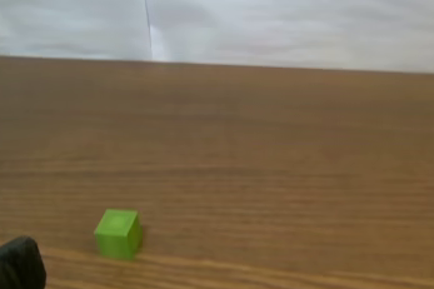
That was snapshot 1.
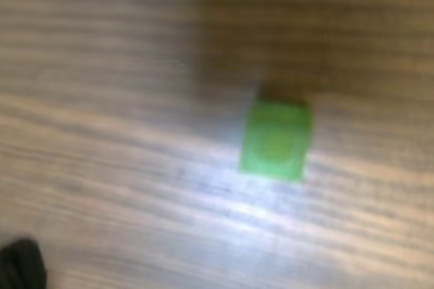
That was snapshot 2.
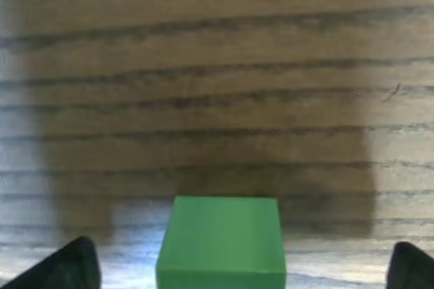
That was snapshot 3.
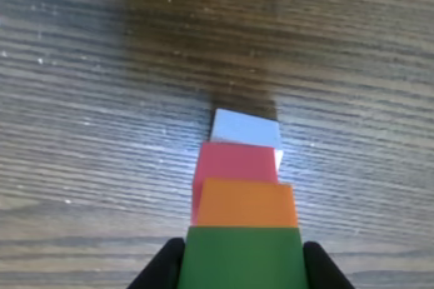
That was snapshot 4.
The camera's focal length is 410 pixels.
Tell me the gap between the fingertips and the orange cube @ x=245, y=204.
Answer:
My estimate: 0.014 m.
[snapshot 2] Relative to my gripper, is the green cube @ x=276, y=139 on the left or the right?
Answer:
Right, no doubt.
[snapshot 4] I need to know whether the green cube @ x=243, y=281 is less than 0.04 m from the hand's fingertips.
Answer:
yes
